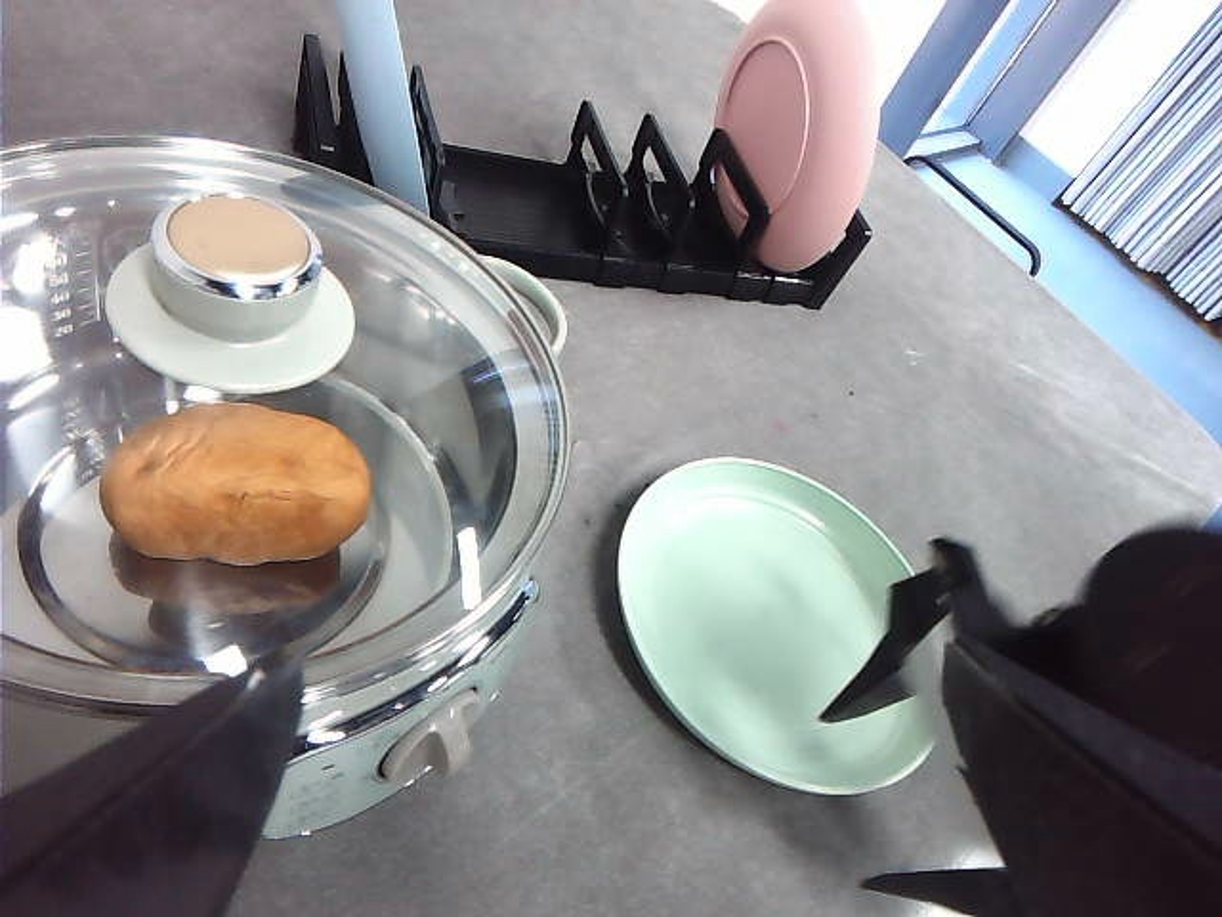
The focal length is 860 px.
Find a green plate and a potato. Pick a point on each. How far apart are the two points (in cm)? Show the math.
Green plate: pixel (757, 577), depth ≈ 51.1 cm
Potato: pixel (243, 486), depth ≈ 32.6 cm
Offset across the image ≈ 22.7 cm
Depth offset = 51.1 - 32.6 = 18.5 cm
Total distance = √(offset across the image² + depth offset²) = √(22.7² + 18.5²) = 29.3 cm
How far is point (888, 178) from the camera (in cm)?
94.8
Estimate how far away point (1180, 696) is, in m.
0.24
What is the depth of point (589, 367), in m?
0.57
